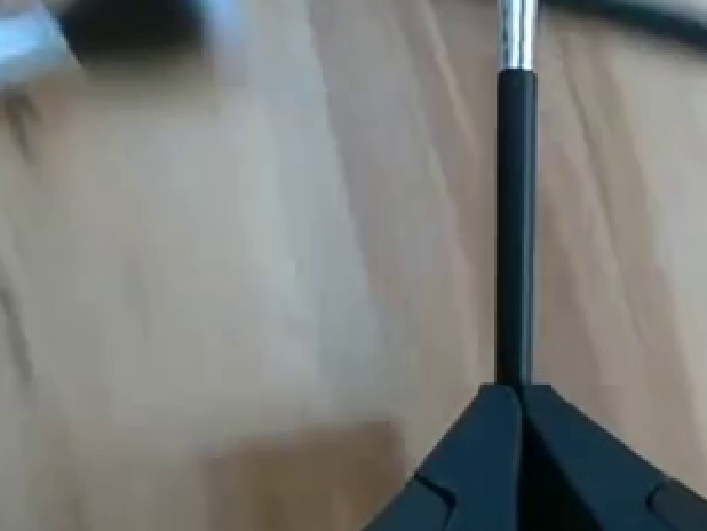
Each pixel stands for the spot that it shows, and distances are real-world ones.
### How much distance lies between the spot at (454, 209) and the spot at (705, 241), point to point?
The distance separating the spot at (454, 209) and the spot at (705, 241) is roughly 4.6 centimeters.

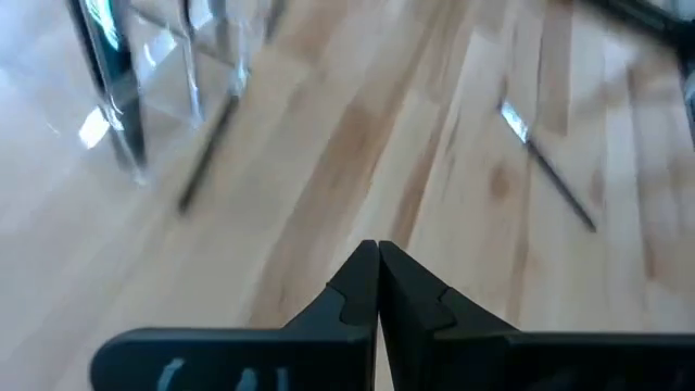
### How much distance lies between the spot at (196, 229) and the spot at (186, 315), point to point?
The distance separating the spot at (196, 229) and the spot at (186, 315) is roughly 5.3 centimeters.

